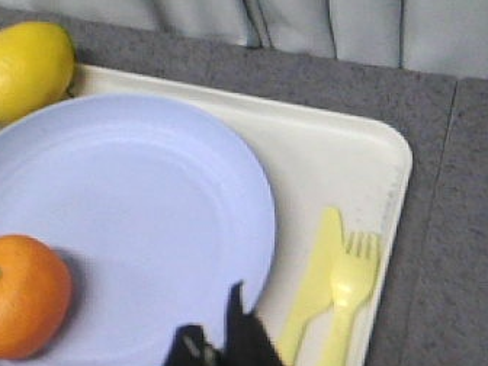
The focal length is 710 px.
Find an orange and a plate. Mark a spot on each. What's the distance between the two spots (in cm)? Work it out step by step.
Orange: pixel (6, 288), depth ≈ 38.8 cm
Plate: pixel (140, 186), depth ≈ 49.0 cm
Offset across the image ≈ 8.3 cm
Depth offset = 49.0 − 38.8 = 10.2 cm
Total distance = √(offset across the image² + depth offset²) = √(8.3² + 10.2²) = 13.2 cm
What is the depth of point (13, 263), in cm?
39.6
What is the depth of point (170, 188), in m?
0.49
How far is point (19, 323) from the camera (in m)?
0.39
